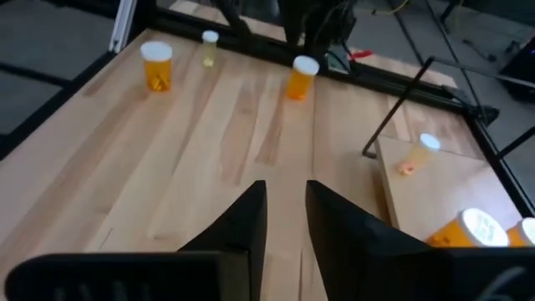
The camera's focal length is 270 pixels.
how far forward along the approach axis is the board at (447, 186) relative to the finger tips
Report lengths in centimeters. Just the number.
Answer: 24.0
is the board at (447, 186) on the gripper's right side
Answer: Yes
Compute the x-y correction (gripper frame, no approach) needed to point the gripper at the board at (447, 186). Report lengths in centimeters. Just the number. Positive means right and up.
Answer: (24.4, -12.7)
